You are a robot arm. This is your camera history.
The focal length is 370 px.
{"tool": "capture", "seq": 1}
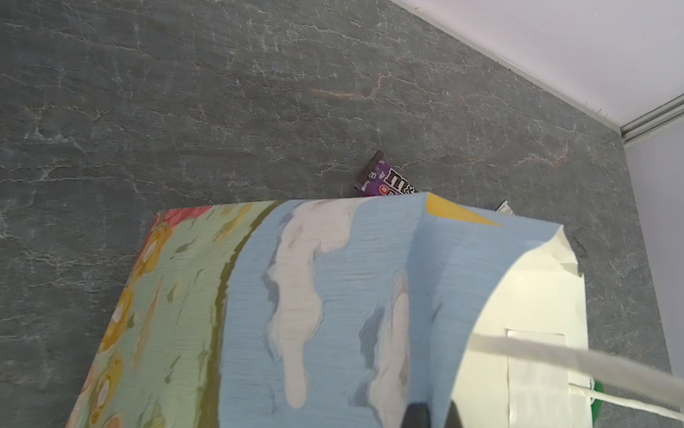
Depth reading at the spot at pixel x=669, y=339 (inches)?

It's 23.3 inches away.

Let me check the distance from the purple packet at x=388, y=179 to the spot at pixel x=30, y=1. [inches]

Estimated: 12.9 inches.

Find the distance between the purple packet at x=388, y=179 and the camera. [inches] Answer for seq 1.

Depth: 16.4 inches.

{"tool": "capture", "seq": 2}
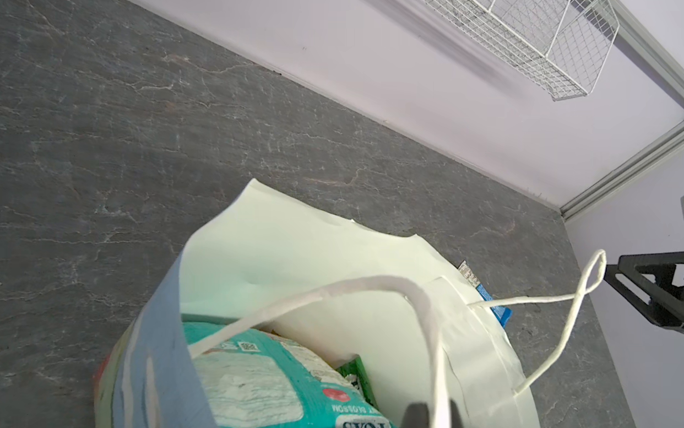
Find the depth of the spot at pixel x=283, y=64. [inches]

It's roughly 27.3 inches from the lens.

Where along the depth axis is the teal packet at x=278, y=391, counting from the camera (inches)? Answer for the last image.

The camera is 8.7 inches from the teal packet at x=278, y=391.

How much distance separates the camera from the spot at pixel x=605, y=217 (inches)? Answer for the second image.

I'd estimate 32.2 inches.

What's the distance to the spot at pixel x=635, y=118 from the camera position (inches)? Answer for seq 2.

27.6 inches.

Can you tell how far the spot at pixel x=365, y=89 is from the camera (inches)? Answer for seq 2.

28.0 inches from the camera.

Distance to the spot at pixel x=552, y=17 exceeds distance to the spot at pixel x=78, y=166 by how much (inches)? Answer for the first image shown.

8.6 inches.

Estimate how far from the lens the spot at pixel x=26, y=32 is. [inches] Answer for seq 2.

Around 19.7 inches.

